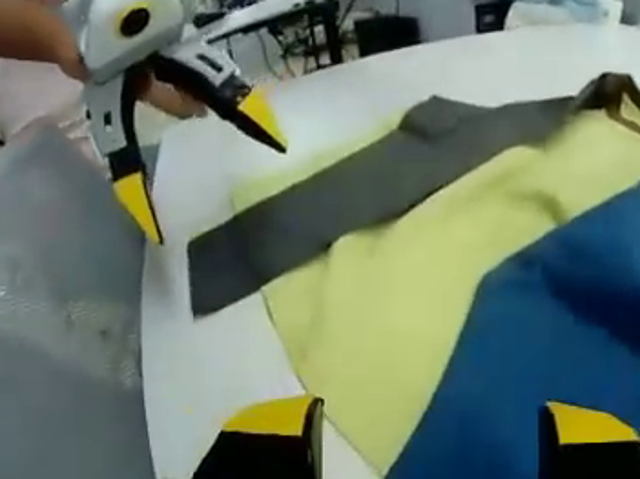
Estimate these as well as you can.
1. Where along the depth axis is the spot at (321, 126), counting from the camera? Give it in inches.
Its depth is about 16.9 inches.
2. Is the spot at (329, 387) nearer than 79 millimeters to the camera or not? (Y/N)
N
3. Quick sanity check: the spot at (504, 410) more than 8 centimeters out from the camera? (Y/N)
Y
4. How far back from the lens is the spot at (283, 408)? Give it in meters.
It's 0.103 meters away.
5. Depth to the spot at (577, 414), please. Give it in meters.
Approximately 0.080 meters.
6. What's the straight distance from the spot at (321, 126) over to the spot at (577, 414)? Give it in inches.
Around 15.7 inches, point to point.
